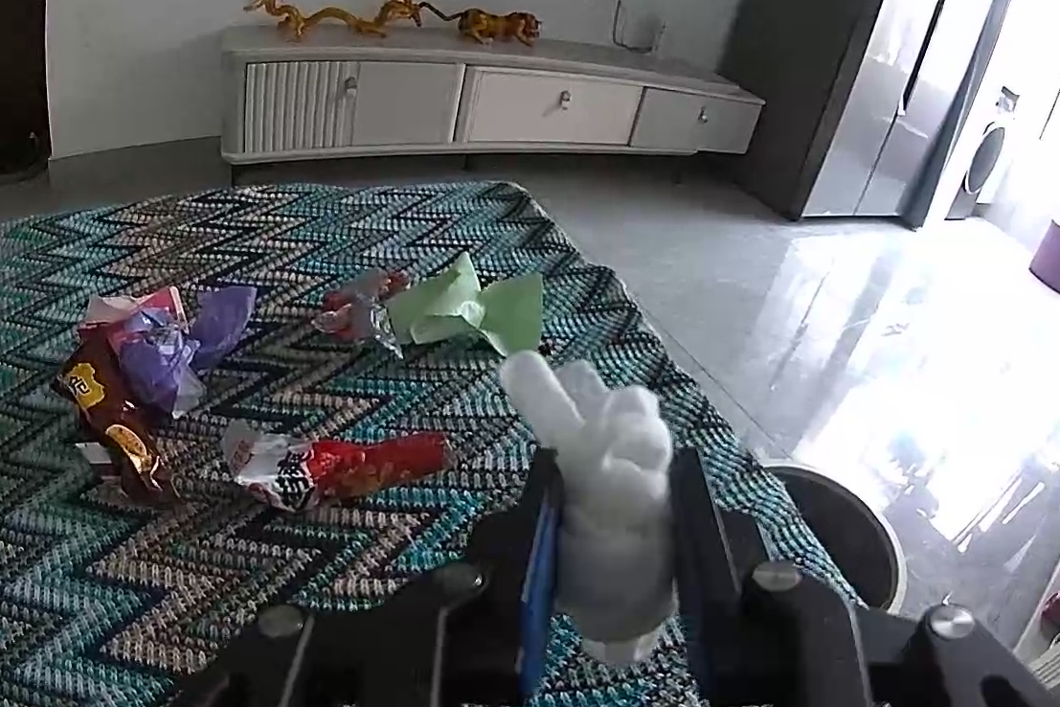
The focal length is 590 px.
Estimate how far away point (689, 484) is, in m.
0.107
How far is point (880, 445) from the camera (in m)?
1.173
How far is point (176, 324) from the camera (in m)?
0.279
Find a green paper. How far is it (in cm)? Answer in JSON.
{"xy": [441, 307], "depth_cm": 33.4}
